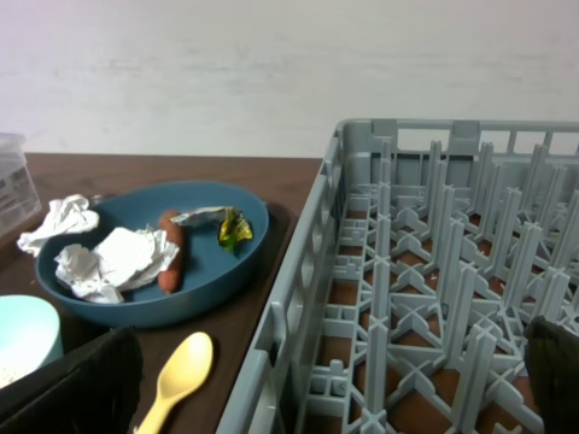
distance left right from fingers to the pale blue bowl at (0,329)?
Roughly 9.6 in to the left for the pale blue bowl at (0,329).
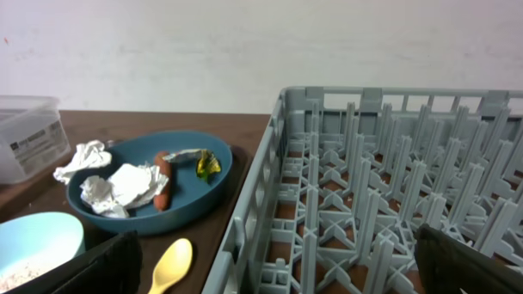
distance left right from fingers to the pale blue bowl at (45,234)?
Roughly 9.4 in to the left for the pale blue bowl at (45,234).
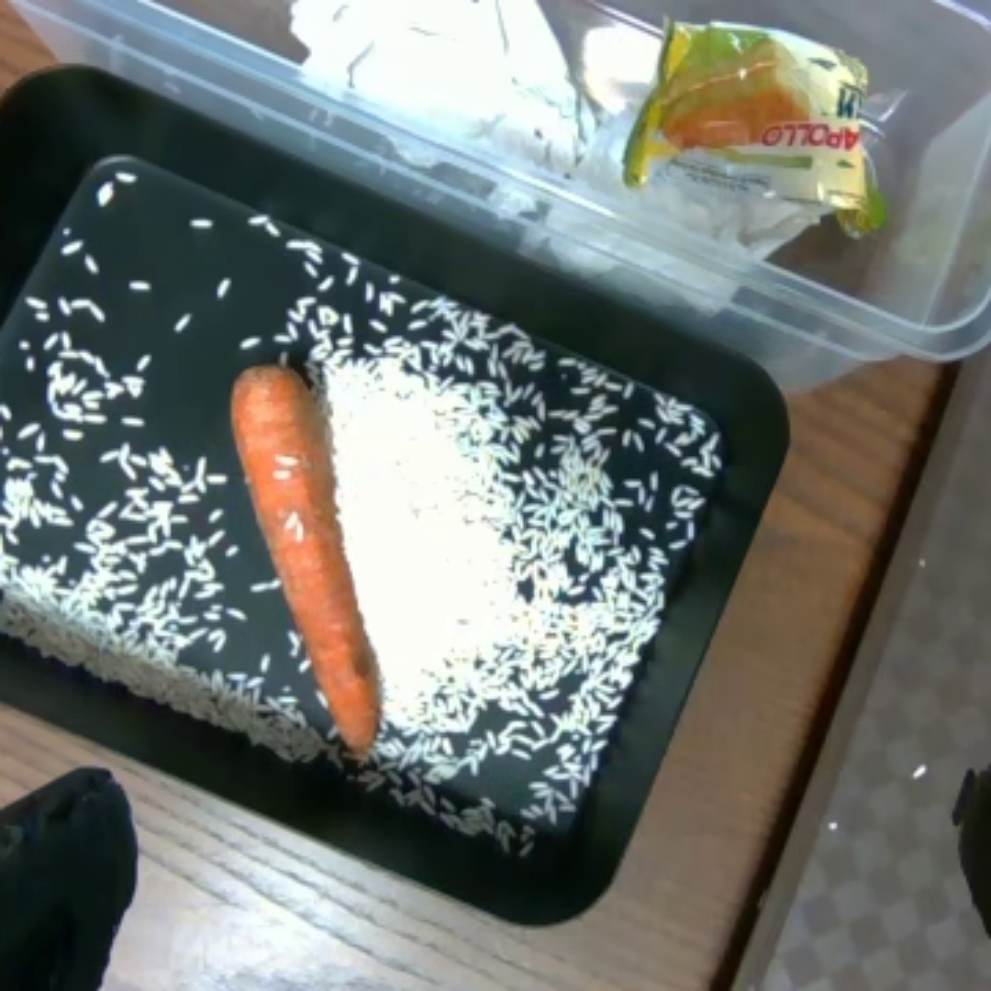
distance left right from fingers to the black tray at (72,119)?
Roughly 6.1 in to the left for the black tray at (72,119).
